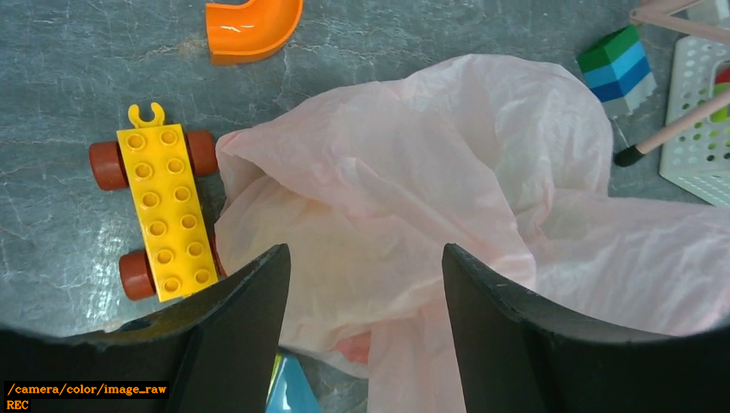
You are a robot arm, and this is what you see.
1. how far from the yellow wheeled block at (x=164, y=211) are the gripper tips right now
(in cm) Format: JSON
{"result_cm": 12.4}
